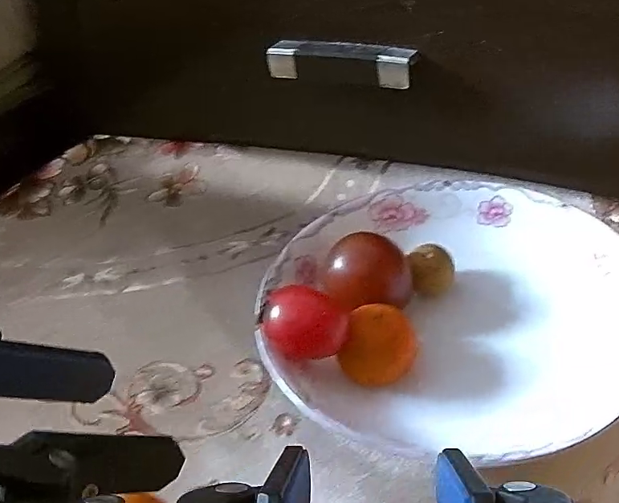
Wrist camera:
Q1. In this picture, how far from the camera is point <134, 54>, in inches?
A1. Close to 16.8 inches.

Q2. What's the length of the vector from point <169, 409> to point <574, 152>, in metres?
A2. Best guess: 0.266 metres.

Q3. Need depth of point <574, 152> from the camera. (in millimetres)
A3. The depth is 325 millimetres.

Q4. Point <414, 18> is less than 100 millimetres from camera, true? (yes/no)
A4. No.

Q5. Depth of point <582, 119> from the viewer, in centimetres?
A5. Maybe 31.3 centimetres.

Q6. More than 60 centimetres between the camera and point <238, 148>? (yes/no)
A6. No.

